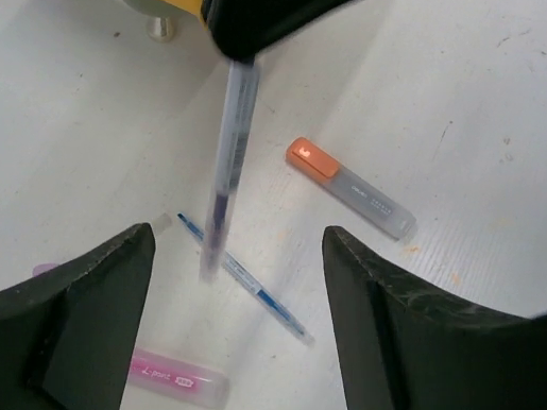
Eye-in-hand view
Q1. Tell me how long the orange-capped pale marker at [305, 156] is, end to end. Reply in plain English.
A1. In the real world, the longest dimension of the orange-capped pale marker at [305, 156] is about 11.8 cm.

Q2. Tell me which of the pink marker at [175, 379] and the orange-capped pale marker at [305, 156] sits nearer to the lens. Reply in plain English.
A2. Checking the pink marker at [175, 379] against the orange-capped pale marker at [305, 156], the one with less depth is the pink marker.

Q3. Tell me if the orange-capped pale marker at [305, 156] would slide into a 1 cm opening without touching the sides. Reply YES or NO.
A3. NO.

